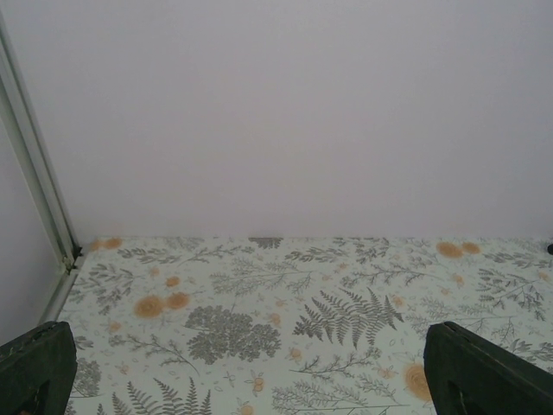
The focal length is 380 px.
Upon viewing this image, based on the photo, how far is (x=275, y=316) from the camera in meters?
0.520

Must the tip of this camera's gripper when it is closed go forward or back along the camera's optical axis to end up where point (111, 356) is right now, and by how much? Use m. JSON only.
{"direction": "forward", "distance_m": 0.354}

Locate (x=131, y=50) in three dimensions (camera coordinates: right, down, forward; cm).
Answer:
(-18.3, -19.8, 45.5)

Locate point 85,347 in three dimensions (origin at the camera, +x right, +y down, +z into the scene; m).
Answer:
(-0.245, 0.179, 0.456)

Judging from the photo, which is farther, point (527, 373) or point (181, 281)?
point (181, 281)

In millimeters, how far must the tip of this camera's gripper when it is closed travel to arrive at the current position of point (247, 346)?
410

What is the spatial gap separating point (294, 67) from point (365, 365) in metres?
0.385

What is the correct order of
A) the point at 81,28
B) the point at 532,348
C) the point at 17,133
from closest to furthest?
the point at 81,28 < the point at 17,133 < the point at 532,348

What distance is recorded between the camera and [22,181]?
496 mm

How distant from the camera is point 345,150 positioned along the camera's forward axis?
0.564 m

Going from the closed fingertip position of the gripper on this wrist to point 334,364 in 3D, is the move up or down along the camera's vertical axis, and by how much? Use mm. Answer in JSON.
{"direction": "down", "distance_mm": 159}

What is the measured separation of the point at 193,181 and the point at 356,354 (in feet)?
1.103

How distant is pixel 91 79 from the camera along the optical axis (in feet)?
1.544

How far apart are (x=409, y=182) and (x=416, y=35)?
22.2 cm

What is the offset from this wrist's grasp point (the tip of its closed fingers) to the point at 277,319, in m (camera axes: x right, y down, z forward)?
(0.007, 0.119, 0.420)

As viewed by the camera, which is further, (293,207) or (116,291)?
(293,207)

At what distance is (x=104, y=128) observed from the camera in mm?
512

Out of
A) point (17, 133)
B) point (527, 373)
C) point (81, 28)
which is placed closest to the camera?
point (527, 373)

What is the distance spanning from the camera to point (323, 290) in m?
0.564

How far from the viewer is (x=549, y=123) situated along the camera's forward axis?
1.844 ft

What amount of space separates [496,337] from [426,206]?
0.707 ft

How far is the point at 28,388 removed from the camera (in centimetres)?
7.3

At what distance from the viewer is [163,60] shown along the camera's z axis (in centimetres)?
46.6

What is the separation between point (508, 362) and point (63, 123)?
22.42 inches

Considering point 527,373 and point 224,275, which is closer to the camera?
point 527,373

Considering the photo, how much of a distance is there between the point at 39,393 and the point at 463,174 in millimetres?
635

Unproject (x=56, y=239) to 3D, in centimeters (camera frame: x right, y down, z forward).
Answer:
(-36.4, 5.4, 58.6)
